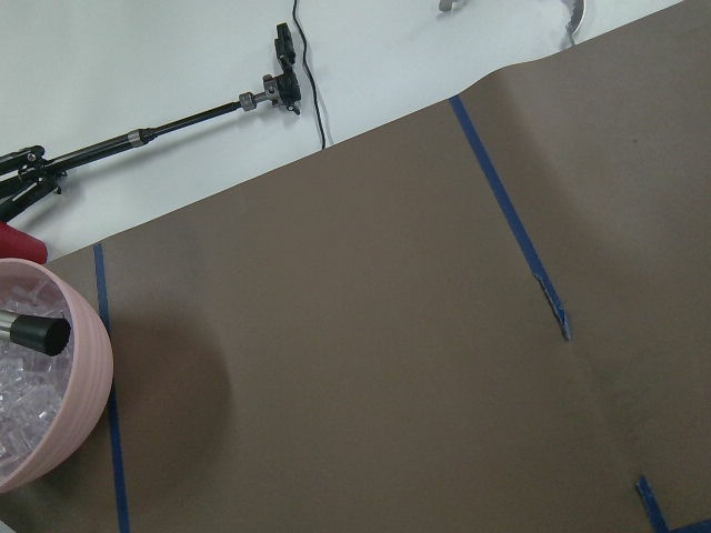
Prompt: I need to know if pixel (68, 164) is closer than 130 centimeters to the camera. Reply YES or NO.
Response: YES

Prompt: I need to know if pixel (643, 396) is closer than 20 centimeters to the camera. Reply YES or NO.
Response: NO

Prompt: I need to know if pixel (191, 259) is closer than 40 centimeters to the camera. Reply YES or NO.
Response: NO

